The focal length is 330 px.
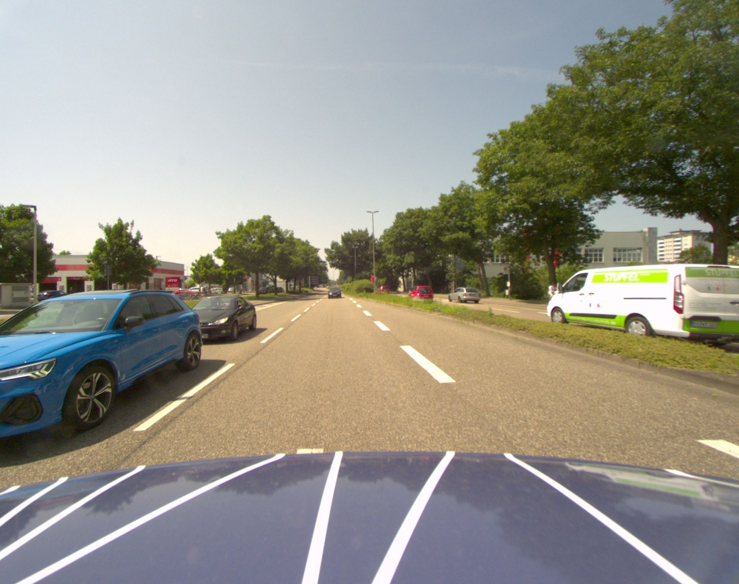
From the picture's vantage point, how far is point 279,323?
1533 centimetres

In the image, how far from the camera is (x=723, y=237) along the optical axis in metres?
16.9

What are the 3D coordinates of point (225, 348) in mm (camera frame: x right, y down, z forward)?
(-4163, 1604, 9093)

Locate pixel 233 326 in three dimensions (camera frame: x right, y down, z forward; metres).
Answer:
(-4.22, 1.04, 9.79)

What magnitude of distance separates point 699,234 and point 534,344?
15.8 metres

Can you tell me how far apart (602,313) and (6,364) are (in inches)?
482

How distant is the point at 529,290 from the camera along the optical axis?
42.9 meters

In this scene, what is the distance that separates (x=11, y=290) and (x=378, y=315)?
25.3 meters

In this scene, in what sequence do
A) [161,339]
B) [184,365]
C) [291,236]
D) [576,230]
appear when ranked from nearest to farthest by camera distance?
[161,339]
[184,365]
[576,230]
[291,236]

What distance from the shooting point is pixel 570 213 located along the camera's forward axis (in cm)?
2521

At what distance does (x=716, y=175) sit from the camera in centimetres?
1513

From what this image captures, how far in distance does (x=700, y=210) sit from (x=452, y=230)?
28468 millimetres

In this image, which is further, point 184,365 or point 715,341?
point 715,341

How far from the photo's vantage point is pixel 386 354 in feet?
26.6

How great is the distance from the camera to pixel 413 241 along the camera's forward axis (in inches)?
2344

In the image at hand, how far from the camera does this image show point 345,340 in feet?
33.4

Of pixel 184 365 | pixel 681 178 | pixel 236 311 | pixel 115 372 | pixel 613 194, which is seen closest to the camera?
pixel 115 372

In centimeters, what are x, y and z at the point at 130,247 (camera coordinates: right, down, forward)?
(-2361, -432, 3021)

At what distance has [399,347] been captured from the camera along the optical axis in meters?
8.94

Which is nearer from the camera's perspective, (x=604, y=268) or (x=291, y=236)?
(x=291, y=236)

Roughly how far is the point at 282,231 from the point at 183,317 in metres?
37.9

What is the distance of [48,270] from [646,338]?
41.2 m
